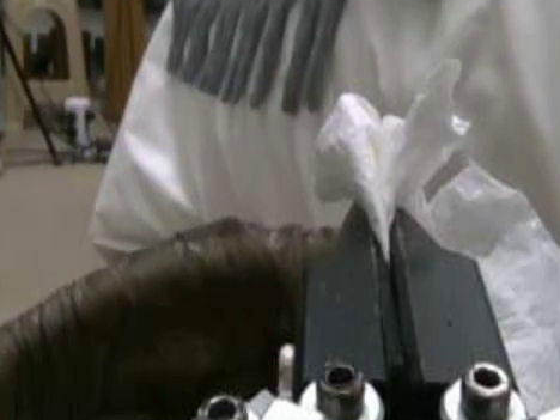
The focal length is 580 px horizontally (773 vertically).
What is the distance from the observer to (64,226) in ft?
4.816

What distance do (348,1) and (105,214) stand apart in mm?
409

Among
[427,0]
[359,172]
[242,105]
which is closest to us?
[359,172]

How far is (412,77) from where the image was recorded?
395 mm

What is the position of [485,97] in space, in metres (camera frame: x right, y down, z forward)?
(0.124, -0.050, 0.343)

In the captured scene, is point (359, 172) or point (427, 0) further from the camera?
point (427, 0)

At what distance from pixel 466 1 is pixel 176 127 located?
0.381m

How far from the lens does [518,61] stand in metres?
0.325

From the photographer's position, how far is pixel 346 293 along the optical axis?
119 millimetres

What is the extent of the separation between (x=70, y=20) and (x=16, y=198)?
854 millimetres

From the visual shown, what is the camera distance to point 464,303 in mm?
113

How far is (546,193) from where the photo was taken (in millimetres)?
307

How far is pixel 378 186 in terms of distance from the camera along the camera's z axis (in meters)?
0.145

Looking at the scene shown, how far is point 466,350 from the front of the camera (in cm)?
10.2

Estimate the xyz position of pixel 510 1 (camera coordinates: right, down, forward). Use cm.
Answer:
(13.5, -9.1, 33.4)

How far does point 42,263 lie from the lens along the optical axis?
1280 mm

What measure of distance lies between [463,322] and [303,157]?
15.32 inches

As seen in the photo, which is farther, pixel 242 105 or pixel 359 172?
pixel 242 105

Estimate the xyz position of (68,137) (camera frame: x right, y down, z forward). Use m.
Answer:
(-0.691, -0.179, 2.005)

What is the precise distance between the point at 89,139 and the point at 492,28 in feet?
6.104

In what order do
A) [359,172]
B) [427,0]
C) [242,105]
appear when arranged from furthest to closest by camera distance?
[242,105]
[427,0]
[359,172]

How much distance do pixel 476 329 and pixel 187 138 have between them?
21.98 inches
